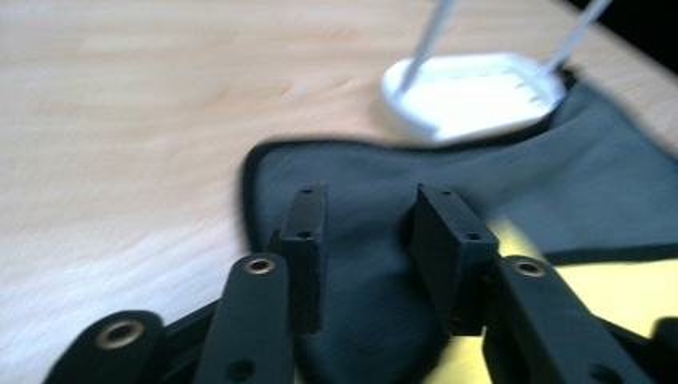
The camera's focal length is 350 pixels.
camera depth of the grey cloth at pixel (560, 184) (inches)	10
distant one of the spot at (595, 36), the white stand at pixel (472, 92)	spot at (595, 36)
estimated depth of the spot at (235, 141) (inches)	8
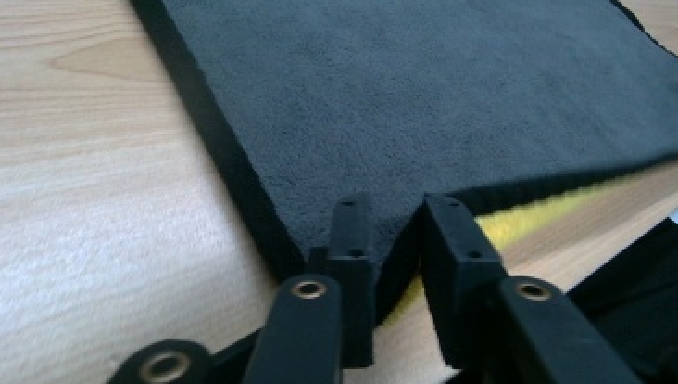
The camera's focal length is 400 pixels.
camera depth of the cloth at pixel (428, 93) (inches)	7
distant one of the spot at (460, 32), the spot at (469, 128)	spot at (460, 32)
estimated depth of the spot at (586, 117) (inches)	9
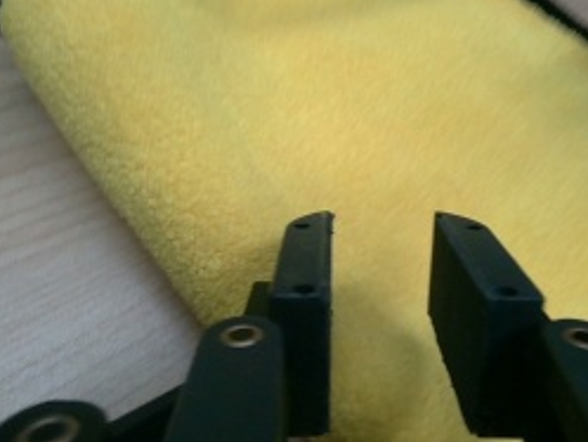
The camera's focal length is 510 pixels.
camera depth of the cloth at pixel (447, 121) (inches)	6
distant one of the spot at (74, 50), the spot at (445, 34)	spot at (445, 34)
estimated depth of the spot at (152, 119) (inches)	5
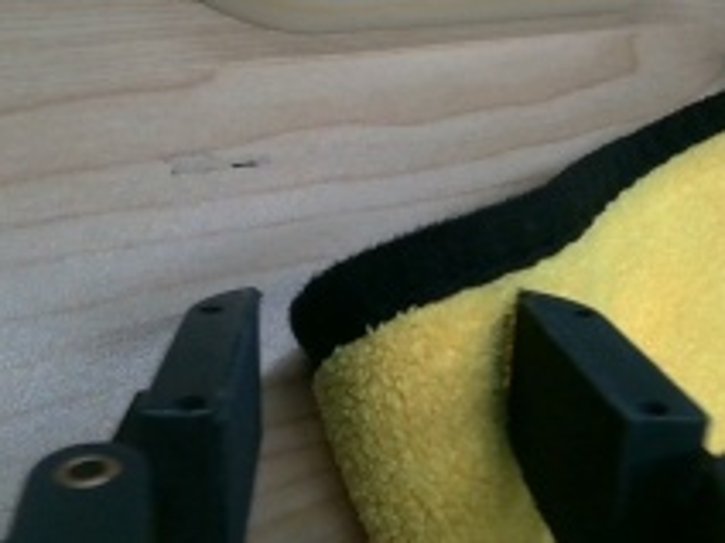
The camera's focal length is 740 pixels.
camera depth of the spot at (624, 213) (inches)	6
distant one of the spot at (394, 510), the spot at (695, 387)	spot at (695, 387)
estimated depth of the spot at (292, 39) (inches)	6
